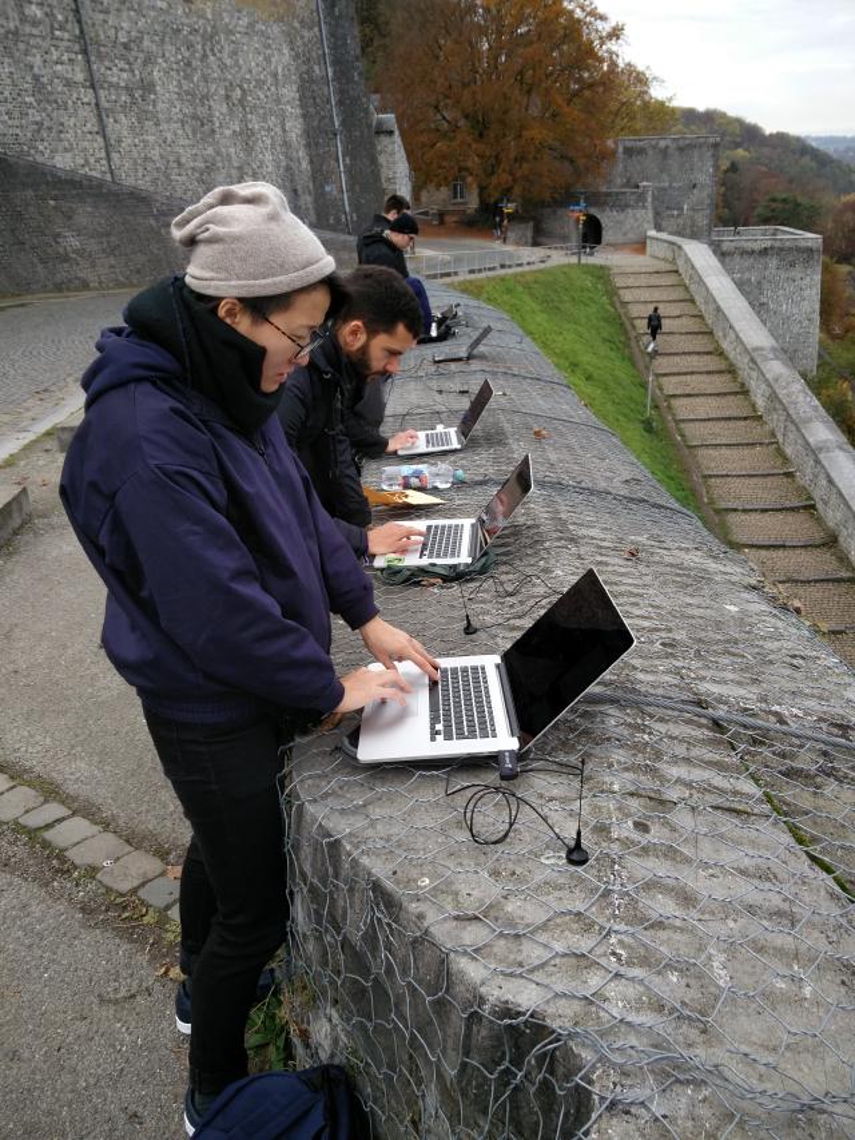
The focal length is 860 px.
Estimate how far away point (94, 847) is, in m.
3.391
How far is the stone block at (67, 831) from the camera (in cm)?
347.5
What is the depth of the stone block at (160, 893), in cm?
320.7
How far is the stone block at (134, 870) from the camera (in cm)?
329.1
